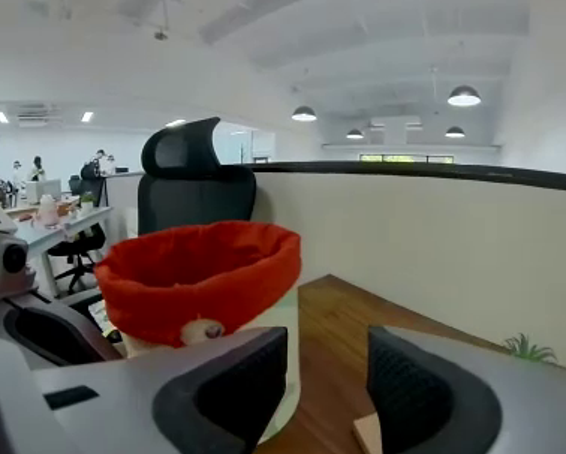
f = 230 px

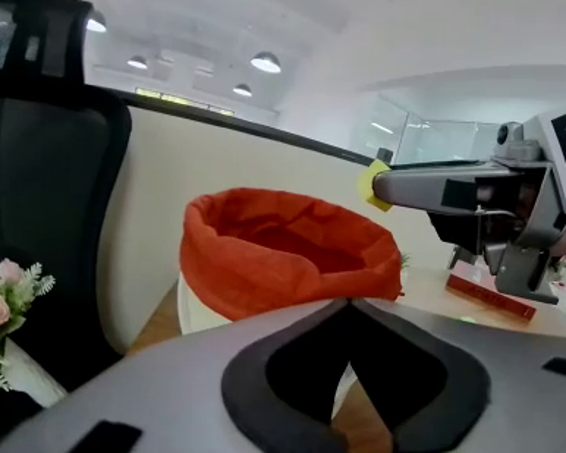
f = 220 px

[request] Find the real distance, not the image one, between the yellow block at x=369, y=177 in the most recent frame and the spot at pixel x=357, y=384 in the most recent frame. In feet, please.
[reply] Approximately 0.8 ft
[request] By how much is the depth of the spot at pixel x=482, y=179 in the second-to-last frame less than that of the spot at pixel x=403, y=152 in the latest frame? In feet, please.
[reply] 11.0 ft
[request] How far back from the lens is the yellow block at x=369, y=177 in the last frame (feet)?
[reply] Approximately 0.6 ft
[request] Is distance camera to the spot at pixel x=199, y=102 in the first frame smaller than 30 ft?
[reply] Yes
